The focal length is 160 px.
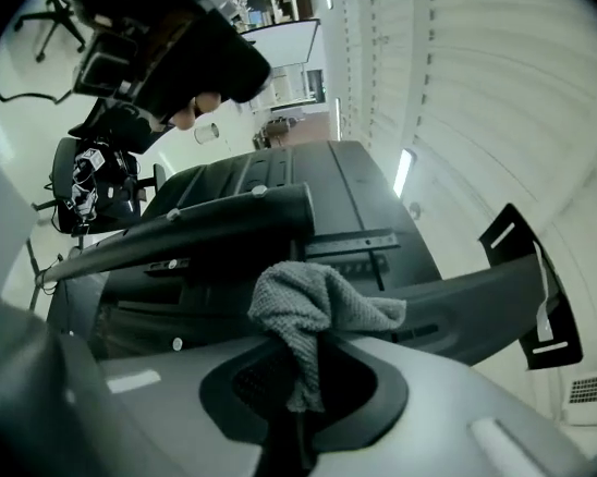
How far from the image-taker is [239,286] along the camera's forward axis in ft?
0.487

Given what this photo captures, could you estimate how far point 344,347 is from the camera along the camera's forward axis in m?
0.070

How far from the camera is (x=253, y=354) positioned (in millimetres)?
63

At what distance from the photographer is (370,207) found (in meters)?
0.307

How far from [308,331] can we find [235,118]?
461.5 cm

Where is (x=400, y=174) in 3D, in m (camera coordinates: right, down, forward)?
(1.064, -0.685, 1.499)

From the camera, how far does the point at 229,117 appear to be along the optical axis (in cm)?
304.7

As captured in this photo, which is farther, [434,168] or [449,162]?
[434,168]

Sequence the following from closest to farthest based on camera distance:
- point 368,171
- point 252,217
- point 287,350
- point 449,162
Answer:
point 287,350
point 252,217
point 368,171
point 449,162

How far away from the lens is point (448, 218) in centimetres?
132.9

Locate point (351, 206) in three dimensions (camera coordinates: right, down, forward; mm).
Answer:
(104, -64, 313)

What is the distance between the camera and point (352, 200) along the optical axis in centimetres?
32.2

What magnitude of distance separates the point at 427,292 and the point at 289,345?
124 millimetres

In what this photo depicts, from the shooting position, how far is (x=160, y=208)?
0.394 metres

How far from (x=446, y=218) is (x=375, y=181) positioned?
5.568 ft

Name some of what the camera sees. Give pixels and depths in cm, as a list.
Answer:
- grey cloth [315, 298]: 9.4 cm

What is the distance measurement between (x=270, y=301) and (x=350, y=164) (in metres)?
0.429

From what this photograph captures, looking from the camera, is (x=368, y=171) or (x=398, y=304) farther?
(x=368, y=171)
